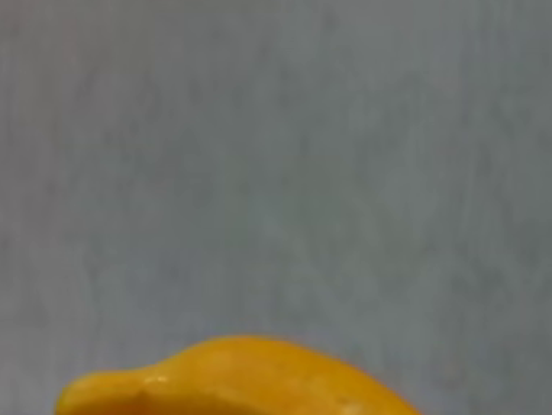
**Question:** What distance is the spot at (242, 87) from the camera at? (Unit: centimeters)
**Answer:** 63.5 centimeters.

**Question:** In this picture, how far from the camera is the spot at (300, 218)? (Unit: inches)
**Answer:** 24.6 inches.

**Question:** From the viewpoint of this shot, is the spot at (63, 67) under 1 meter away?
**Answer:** Yes.

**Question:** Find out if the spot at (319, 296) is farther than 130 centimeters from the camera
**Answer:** No.

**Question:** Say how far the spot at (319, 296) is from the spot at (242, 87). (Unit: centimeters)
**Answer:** 16.0 centimeters.

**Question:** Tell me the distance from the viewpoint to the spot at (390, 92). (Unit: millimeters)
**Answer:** 597 millimeters.

